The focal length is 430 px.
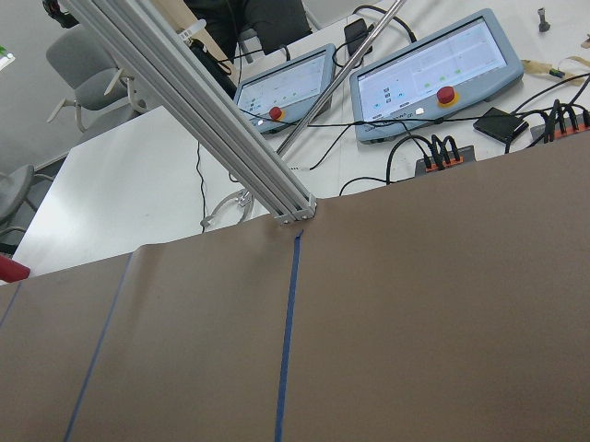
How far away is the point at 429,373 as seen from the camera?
0.446 metres

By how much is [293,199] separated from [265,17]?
3.078 feet

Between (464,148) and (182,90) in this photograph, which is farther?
(464,148)

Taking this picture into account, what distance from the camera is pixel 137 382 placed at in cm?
65.6

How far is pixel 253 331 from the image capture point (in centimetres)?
59.3

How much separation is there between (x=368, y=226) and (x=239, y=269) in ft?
0.720

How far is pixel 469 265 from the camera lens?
0.485 meters

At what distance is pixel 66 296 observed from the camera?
901mm

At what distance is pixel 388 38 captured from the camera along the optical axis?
977 mm

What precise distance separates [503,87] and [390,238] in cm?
35.4

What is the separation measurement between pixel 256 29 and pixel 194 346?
3.548ft

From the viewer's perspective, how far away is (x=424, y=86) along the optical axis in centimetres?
79.1

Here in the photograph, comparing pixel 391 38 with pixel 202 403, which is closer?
pixel 202 403

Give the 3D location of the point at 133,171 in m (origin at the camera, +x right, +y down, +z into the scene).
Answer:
(-0.494, -0.145, 1.293)

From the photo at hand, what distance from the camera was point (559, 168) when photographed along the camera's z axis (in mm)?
492

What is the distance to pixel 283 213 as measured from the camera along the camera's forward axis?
643 millimetres

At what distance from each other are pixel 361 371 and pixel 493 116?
1.524 ft

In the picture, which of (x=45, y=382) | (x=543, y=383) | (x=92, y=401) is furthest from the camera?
(x=45, y=382)

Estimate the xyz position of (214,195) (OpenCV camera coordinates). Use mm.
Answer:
(-193, -56, 1005)

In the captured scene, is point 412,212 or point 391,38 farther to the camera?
point 391,38

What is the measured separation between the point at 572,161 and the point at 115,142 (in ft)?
4.575

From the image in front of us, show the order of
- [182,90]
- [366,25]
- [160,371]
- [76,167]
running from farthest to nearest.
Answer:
[76,167]
[366,25]
[160,371]
[182,90]

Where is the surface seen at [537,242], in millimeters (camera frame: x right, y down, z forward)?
(261, 25, 460)
